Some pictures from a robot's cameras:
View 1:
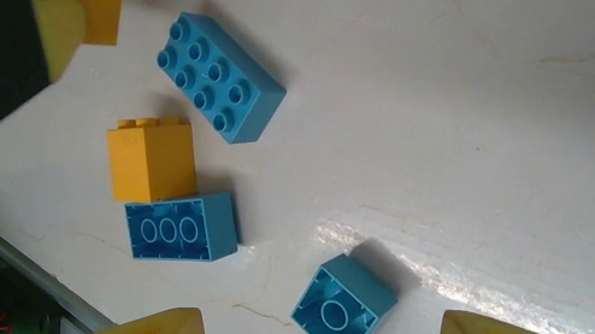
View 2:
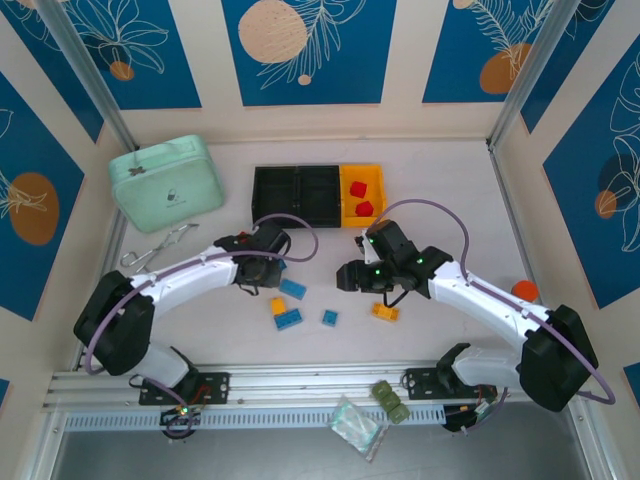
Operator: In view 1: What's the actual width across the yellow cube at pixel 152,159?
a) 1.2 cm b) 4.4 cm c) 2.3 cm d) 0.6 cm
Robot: b
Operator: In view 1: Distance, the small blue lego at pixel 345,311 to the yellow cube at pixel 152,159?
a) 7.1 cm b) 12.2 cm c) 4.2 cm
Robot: b
